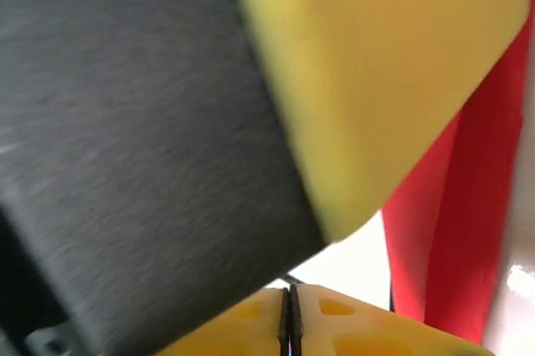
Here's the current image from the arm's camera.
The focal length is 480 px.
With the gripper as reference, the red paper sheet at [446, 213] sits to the right.
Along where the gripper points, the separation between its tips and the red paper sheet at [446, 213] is 24 mm.
